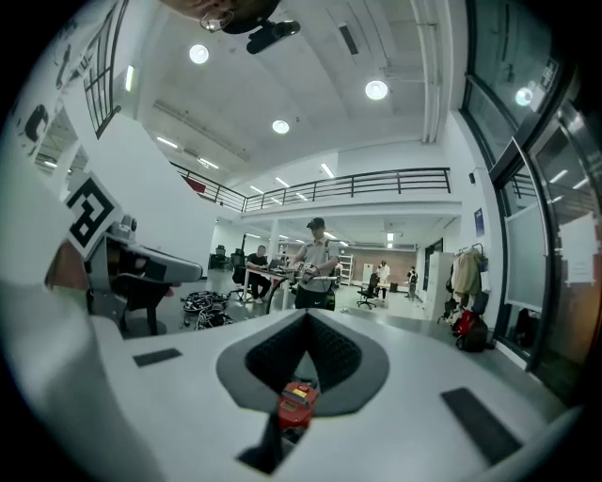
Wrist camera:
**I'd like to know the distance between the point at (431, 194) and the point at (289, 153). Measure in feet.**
18.4 ft.

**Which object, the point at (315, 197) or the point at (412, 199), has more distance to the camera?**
The point at (315, 197).

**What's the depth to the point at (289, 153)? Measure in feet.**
19.0 ft.

